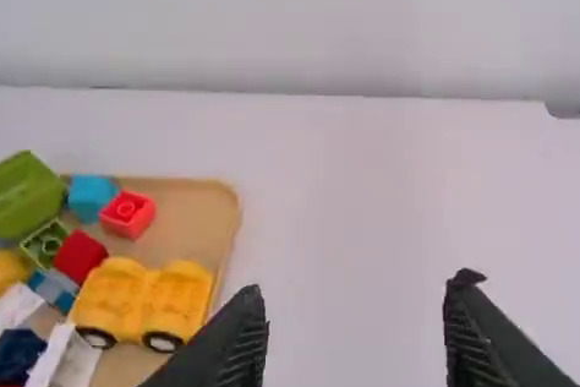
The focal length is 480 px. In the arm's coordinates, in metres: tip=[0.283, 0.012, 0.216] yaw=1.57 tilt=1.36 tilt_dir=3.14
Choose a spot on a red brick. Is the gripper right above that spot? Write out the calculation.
Red brick: pixel (78, 254)
Where the gripper would land: below the image
Error right in the image ≈ -0.214 m
Error up in the image ≈ 0.179 m
Image right, in the arm's axes = (cos(yaw), sin(yaw)) = (cos(1.57), sin(1.57)) = (0.001, 1.000)
Image up, in the arm's axes = (-sin(yaw), cos(yaw)) = (-1.000, 0.001)
Move = error right × image right + error up × image up = -0.214 × (0.001, 1.000) + 0.179 × (-1.000, 0.001) = (-0.179, -0.214) m
Target = tip + move = (0.283, 0.012) + (-0.179, -0.214) = (0.104, -0.202) m
Distance to move = √((-0.179)² + (-0.214)²) = 0.279 m
Lined up (within 0.02 m)? 0.279 ≥ 0.02, so no
